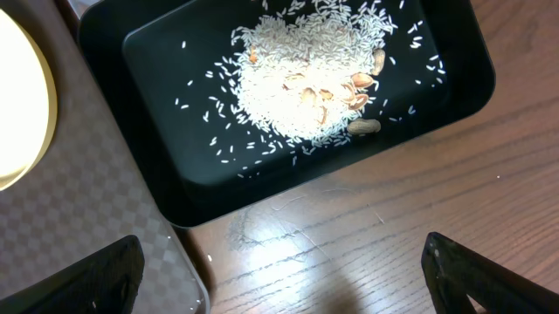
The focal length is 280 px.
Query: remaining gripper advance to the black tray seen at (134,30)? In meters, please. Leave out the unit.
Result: 0.199
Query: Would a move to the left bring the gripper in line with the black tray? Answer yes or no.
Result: yes
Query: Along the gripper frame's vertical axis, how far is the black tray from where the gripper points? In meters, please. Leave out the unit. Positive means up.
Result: 0.069
